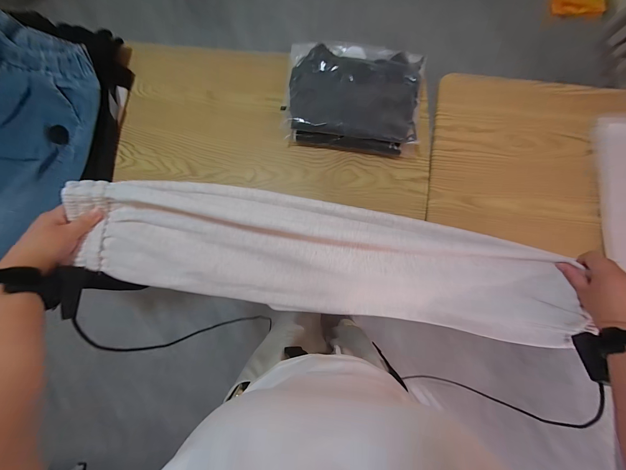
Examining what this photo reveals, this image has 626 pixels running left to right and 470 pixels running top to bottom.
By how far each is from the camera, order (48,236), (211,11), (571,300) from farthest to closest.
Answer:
(211,11)
(571,300)
(48,236)

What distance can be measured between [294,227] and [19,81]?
78.1cm

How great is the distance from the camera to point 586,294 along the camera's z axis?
41.8 cm

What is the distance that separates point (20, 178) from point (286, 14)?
1764mm

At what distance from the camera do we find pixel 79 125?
2.067ft

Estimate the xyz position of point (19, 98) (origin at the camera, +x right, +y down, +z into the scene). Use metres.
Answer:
(-0.701, -0.326, 0.629)

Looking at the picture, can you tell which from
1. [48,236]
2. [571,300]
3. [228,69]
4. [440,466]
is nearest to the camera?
[440,466]

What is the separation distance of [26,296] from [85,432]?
1.649 meters

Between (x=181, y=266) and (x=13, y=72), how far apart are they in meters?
0.689

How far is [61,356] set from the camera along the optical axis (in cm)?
129.6

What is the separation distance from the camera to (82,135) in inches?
24.91

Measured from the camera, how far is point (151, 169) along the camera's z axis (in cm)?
66.7

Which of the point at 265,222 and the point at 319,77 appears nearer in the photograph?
the point at 265,222

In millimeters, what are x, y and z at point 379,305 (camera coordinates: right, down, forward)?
(134, 140, 527)

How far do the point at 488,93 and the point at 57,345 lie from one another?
2.003 metres

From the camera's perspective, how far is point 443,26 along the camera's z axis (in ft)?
5.276

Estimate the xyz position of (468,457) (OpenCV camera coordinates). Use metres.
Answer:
(0.113, 0.161, 0.191)

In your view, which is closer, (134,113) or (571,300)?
(571,300)

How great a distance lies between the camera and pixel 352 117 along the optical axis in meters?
0.597

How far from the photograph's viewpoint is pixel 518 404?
4.114 ft

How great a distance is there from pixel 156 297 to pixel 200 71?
1.081m

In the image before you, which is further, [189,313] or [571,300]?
[189,313]

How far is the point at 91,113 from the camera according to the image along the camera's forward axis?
0.617m
